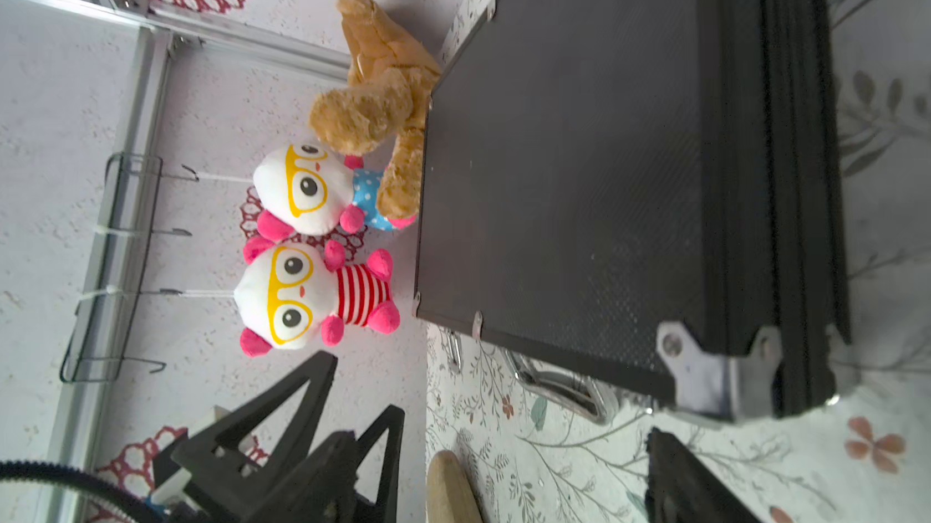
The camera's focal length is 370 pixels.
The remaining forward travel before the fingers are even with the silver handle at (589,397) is 9.9 centimeters.
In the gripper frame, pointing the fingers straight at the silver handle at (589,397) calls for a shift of 5.1 centimeters right and 8.8 centimeters down.
